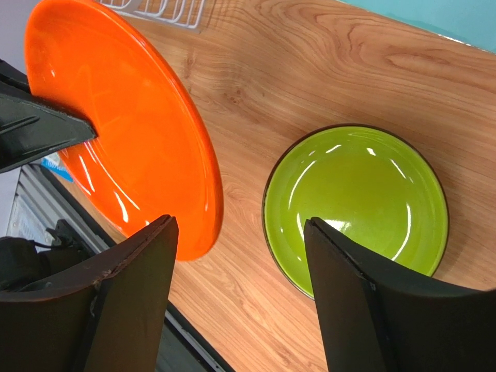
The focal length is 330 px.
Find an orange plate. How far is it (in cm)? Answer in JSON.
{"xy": [143, 171], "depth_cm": 20.4}
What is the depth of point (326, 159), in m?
0.295
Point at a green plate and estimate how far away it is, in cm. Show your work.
Location: (353, 179)
Endpoints: (262, 222), (441, 189)
Size in pixels = √((441 − 262)² + (222 − 189)²) = 182 px
True size ≈ 15.2 cm
Depth = focal length × true size / size in pixels = 330 × 15.2 / 182 = 27.6 cm
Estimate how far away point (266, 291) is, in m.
0.351
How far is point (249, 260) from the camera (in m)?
0.364
